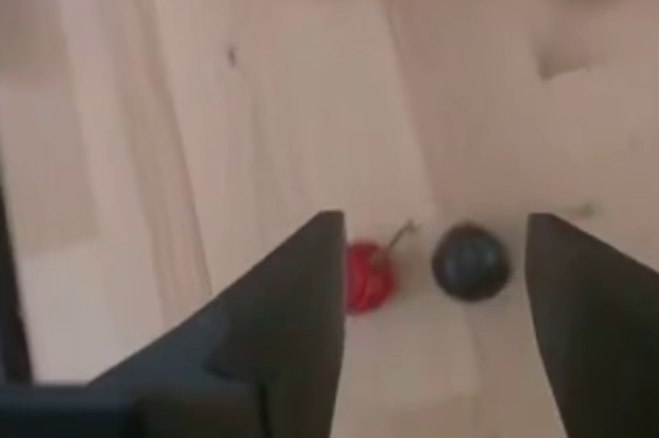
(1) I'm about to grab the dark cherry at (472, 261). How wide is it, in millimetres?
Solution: 25 mm, roughly.
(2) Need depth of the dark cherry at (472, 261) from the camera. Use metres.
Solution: Around 0.218 m.
